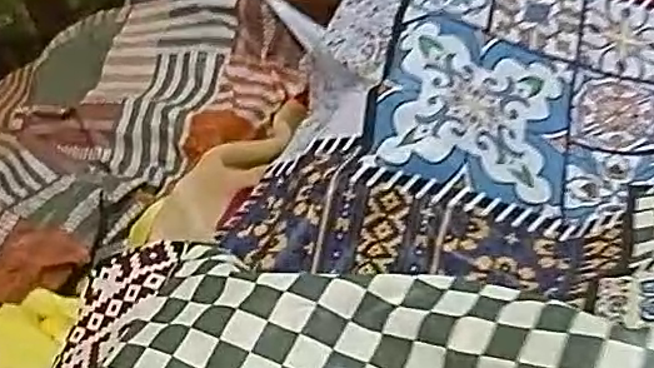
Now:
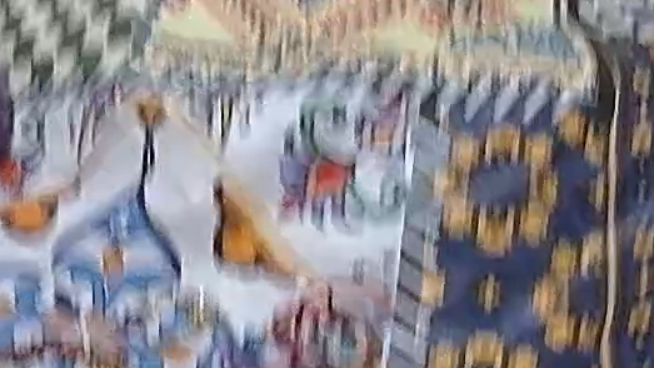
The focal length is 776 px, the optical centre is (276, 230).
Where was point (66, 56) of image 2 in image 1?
out of view
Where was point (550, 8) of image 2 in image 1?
out of view
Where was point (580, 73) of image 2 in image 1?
out of view
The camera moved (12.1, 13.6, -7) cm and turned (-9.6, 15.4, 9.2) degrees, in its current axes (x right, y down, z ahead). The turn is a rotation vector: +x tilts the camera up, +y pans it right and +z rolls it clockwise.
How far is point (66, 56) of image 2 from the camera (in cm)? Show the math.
In image 1: out of view, so can't triangulate
Estimated depth ~ 31.1 cm
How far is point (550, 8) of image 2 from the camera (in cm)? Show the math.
In image 1: out of view, so can't triangulate
Estimated depth ~ 32.3 cm
